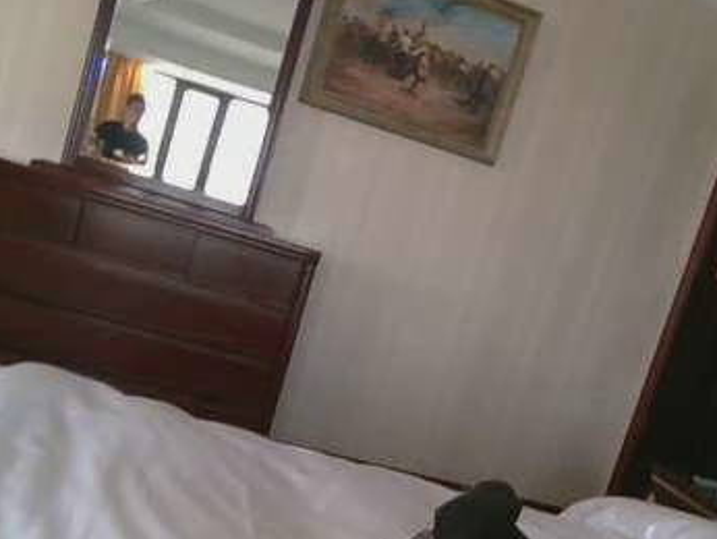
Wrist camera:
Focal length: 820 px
How far is point (705, 162) from where the picture was taken?
It's 11.4 feet away.
Estimate depth: point (657, 299).
Roughly 11.5 feet from the viewpoint.
quick q: point (556, 496) under 5.4 feet from the cam?
No
